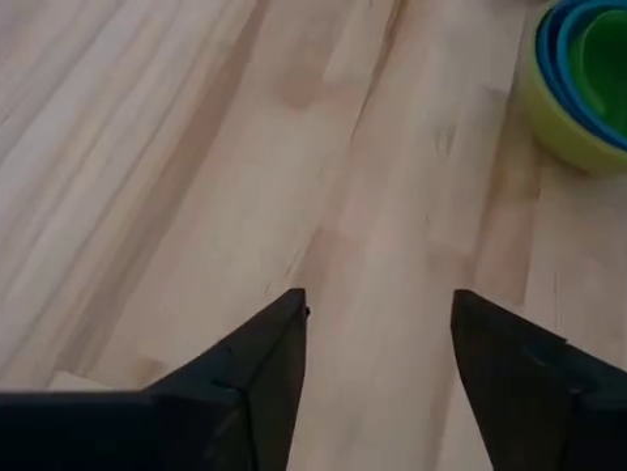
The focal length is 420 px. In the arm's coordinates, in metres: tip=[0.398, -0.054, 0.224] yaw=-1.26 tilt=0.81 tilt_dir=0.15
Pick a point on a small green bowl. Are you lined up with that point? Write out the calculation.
Small green bowl: pixel (621, 92)
Spot straight below the gripper: (317, 395)
Gap right in the picture ≈ 0.258 m
Gap up in the picture ≈ 0.250 m
Picture right, in the arm's axes = (cos(yaw), sin(yaw)) = (cos(-1.26), sin(-1.26)) = (0.306, -0.952)
Picture up, in the arm's axes = (-sin(yaw), cos(yaw)) = (0.952, 0.306)
Move = gap right × picture right + gap up × picture up = 0.258 × (0.306, -0.952) + 0.250 × (0.952, 0.306) = (0.317, -0.169) m
Goal = tip + move = (0.398, -0.054) + (0.317, -0.169) = (0.715, -0.223) m
Distance to move = √(0.317² + (-0.169)²) = 0.359 m
Lined up (within 0.02 m)? 0.359 ≥ 0.02, so no
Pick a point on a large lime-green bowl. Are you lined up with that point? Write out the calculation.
Large lime-green bowl: pixel (562, 135)
Spot straight below the gripper: (317, 395)
Gap right in the picture ≈ 0.189 m
Gap up in the picture ≈ 0.196 m
Picture right, in the arm's axes = (cos(yaw), sin(yaw)) = (cos(-1.26), sin(-1.26)) = (0.306, -0.952)
Picture up, in the arm's axes = (-sin(yaw), cos(yaw)) = (0.952, 0.306)
Move = gap right × picture right + gap up × picture up = 0.189 × (0.306, -0.952) + 0.196 × (0.952, 0.306) = (0.244, -0.120) m
Goal = tip + move = (0.398, -0.054) + (0.244, -0.120) = (0.642, -0.174) m
Distance to move = √(0.244² + (-0.120)²) = 0.272 m
Lined up (within 0.02 m)? 0.272 ≥ 0.02, so no
